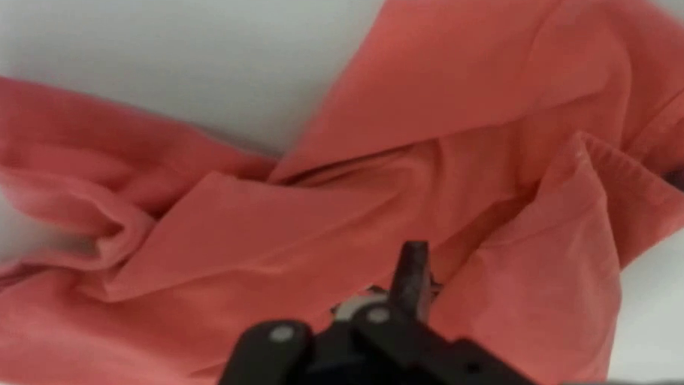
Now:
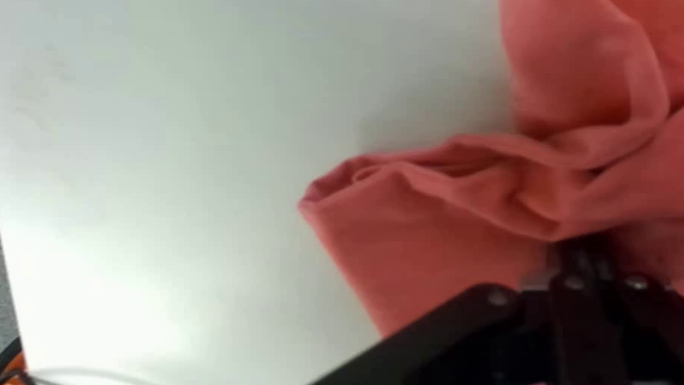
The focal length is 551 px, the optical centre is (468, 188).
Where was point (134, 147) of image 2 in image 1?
out of view
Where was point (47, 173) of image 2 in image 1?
out of view
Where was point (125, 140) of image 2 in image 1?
out of view
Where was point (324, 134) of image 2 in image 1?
out of view
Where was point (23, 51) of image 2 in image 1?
out of view
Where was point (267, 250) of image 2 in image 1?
out of view
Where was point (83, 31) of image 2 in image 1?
out of view
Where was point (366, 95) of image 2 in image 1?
out of view
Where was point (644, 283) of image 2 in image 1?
on the gripper
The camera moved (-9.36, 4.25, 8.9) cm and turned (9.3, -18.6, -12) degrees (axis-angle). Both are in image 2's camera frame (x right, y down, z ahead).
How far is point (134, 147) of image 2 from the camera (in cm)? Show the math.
Match in image 1: out of view, so can't triangulate
Depth ≈ 19.2 cm
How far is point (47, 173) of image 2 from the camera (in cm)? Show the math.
Match in image 1: out of view, so can't triangulate
Depth ≈ 20.4 cm
